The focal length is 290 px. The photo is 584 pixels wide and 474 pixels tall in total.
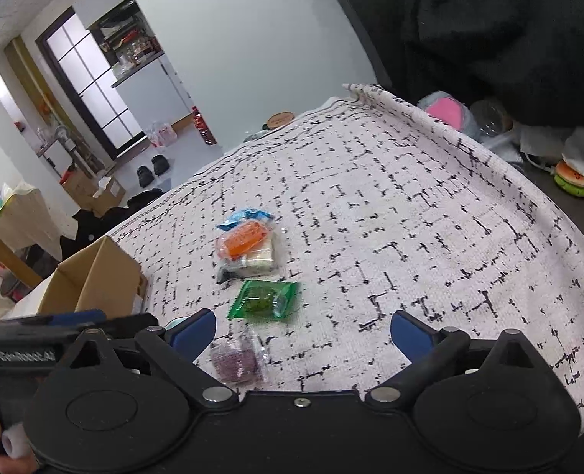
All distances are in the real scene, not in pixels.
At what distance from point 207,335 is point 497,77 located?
0.359 m

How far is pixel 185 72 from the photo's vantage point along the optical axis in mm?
1167

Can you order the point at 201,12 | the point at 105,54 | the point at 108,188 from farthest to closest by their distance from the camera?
the point at 105,54 → the point at 108,188 → the point at 201,12

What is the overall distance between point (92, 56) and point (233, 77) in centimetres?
231.9

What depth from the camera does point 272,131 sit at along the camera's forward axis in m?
0.523

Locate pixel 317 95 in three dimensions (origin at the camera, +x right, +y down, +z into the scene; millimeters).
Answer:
(130, -749, 1382)

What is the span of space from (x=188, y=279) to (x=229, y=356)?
0.163m

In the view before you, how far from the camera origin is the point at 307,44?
3.860 ft

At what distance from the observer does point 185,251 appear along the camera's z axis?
0.396 m

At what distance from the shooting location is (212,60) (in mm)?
1152

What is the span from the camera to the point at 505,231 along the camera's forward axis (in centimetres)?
19.7

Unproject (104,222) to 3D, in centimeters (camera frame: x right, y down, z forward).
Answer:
(-108.7, -8.7, 140.6)

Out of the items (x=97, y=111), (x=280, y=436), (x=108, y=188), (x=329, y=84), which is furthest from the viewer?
(x=97, y=111)

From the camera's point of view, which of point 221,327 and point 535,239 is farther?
point 221,327

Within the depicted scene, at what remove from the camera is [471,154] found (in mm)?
232

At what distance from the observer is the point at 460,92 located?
30.1 centimetres

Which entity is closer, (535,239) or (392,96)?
(535,239)

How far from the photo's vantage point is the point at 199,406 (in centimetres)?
5.1

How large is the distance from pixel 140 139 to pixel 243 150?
3.002 meters

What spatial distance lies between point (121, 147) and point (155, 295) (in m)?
3.304

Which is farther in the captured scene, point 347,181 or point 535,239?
point 347,181

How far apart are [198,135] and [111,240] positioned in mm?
1986

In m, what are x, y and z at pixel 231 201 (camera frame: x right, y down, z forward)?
(-0.092, -0.054, 0.423)
